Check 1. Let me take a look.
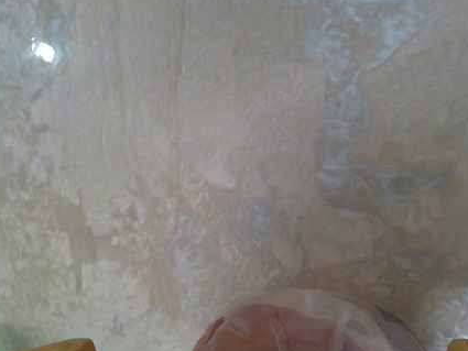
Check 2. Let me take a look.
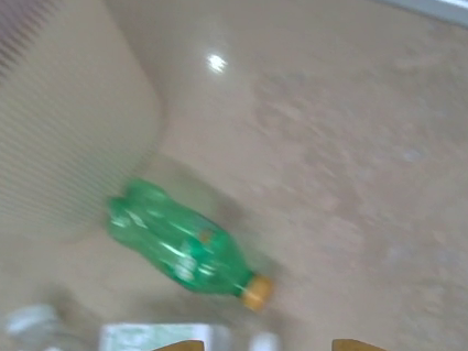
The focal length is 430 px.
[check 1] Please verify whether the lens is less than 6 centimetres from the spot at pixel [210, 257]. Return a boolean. False
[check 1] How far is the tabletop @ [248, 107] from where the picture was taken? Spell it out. Twelve centimetres.
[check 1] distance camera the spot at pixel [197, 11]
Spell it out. Thirteen centimetres.
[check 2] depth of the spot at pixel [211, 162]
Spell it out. Forty-five centimetres.
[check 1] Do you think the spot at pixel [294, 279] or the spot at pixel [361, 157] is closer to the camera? The spot at pixel [361, 157].
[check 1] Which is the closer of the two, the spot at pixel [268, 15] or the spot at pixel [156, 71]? The spot at pixel [268, 15].
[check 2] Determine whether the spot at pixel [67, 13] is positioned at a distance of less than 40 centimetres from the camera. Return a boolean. True
